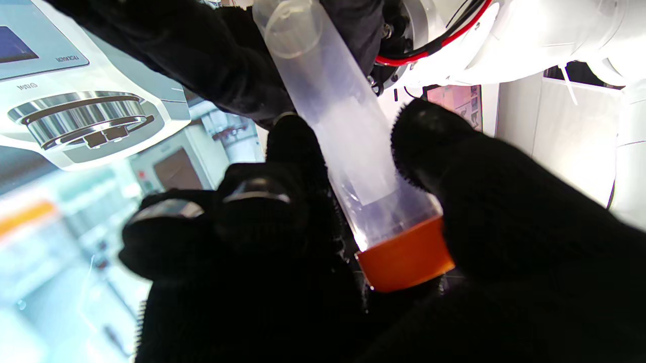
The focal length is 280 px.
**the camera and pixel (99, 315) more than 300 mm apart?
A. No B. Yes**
B.

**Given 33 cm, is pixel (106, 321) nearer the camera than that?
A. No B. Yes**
A.

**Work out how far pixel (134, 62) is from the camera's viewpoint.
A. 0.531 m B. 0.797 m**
B.

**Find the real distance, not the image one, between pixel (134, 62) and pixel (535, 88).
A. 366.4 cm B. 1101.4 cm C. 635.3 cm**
A.

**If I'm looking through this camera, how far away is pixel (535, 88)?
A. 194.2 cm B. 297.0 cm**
B.

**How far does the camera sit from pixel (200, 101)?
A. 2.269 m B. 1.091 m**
B.

